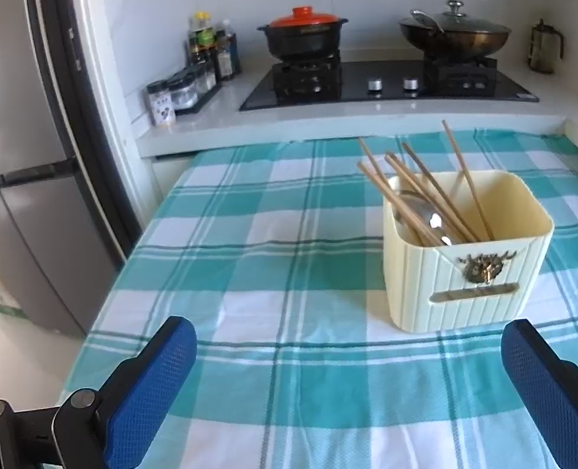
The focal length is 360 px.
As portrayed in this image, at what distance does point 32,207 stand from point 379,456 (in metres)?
1.146

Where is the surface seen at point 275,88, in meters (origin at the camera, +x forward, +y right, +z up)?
(0.941, -0.046, 0.394)

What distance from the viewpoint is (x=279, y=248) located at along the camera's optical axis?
0.518 metres

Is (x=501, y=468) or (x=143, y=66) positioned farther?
(x=143, y=66)

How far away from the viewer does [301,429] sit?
0.308 meters

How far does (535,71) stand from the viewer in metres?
0.951

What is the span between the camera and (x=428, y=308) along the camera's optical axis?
342 millimetres

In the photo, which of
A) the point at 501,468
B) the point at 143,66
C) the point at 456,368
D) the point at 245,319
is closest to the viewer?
the point at 501,468

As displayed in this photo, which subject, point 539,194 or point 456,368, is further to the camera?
point 539,194

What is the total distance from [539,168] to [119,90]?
0.917 metres

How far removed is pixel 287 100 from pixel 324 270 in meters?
0.540

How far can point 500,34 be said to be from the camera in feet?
2.380

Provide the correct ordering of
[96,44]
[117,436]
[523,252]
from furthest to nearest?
[96,44]
[523,252]
[117,436]

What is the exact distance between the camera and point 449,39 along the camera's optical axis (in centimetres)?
74.6

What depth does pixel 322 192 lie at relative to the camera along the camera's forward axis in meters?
0.614

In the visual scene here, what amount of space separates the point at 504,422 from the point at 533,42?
4.067ft

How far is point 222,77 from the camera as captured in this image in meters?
1.140

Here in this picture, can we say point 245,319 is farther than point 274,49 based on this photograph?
No

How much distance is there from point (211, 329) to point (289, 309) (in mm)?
97

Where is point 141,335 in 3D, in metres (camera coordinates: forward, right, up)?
(0.428, -0.190, -0.127)

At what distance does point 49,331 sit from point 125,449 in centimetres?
181.5

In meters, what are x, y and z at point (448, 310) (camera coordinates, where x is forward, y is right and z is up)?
(0.343, 0.160, -0.080)

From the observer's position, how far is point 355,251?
48.8cm
